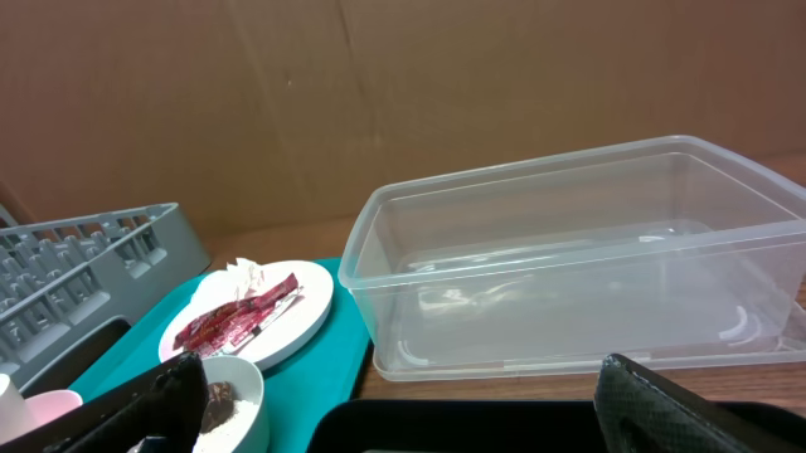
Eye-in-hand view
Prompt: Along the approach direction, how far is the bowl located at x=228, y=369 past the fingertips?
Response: 18.0 cm.

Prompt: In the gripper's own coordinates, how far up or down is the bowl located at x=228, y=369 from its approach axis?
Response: Down 17.4 cm.

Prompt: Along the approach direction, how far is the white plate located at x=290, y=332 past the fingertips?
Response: 25.0 cm.

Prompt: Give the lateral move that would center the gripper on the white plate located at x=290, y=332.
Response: Left 10.9 cm.

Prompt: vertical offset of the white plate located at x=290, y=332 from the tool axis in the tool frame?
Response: Down 19.3 cm.

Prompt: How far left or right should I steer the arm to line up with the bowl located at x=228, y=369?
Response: Left 14.1 cm.

